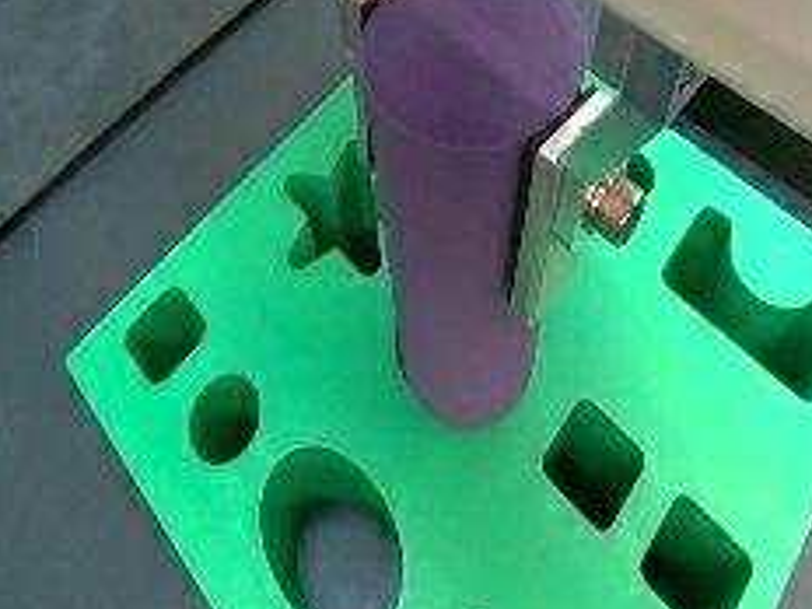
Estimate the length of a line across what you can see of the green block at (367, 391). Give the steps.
Actual span ~ 24.7 cm
Endpoints: (133, 290), (788, 575)
Span in the image = sqrt((788 - 133)**2 + (575 - 290)**2) = 714 px
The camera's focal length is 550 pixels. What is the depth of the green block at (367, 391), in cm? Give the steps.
Distance = focal length * actual span / span in the image = 550 * 24.7 / 714 = 19.0 cm
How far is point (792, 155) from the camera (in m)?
0.280
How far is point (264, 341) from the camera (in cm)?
20.9
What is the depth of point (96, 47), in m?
0.310
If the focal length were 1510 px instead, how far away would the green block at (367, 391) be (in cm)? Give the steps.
Distance = focal length * actual span / span in the image = 1510 * 24.7 / 714 = 52.2 cm
